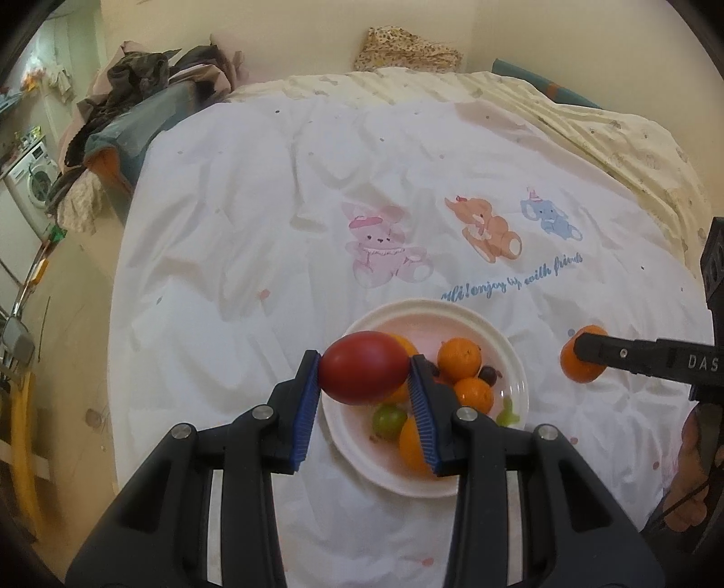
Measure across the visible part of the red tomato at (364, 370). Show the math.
True span ≈ 3.3 cm
Endpoints: (358, 405), (373, 330)
Apparent span = √((373 - 358)² + (405 - 330)²) = 76 px
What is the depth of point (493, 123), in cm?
62.6
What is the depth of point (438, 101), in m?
0.717
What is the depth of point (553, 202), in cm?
43.5
